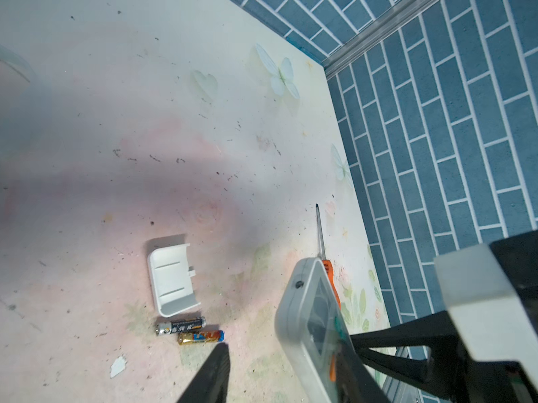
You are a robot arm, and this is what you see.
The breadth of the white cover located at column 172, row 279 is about 36 mm.
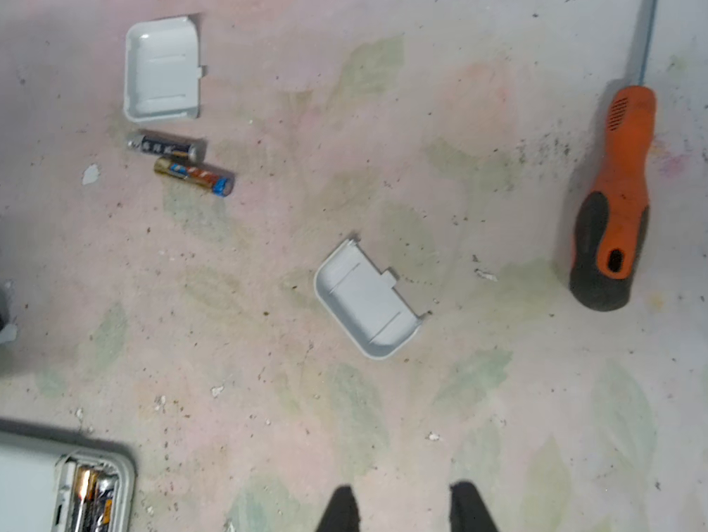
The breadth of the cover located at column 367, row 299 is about 36 mm.
